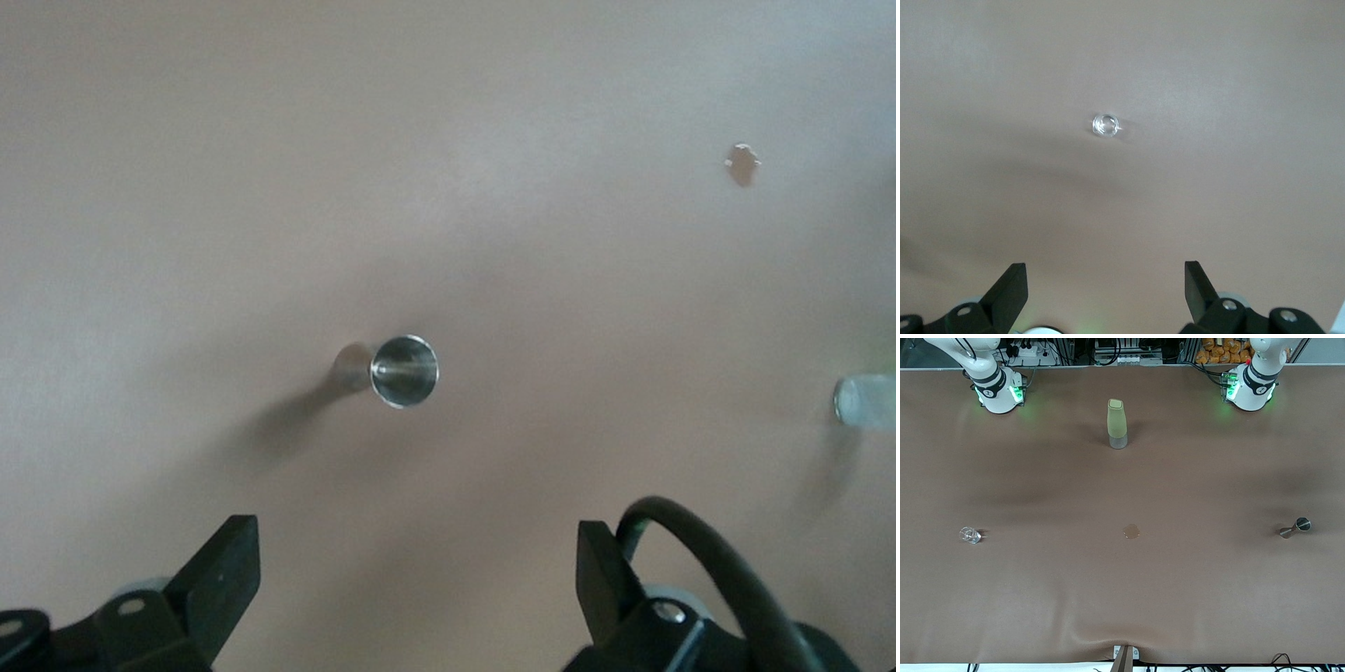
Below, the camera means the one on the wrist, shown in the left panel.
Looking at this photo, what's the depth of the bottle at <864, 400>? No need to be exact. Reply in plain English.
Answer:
Looks like 0.72 meters.
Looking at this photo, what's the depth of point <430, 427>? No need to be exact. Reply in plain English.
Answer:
Looks like 0.49 meters.
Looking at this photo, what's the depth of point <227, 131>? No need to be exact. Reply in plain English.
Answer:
Looks like 0.42 meters.
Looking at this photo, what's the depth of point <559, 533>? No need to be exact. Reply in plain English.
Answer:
Looks like 0.55 meters.
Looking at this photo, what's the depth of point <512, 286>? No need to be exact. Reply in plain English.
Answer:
Looks like 0.53 meters.
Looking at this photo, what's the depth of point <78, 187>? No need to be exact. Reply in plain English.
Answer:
Looks like 0.38 meters.
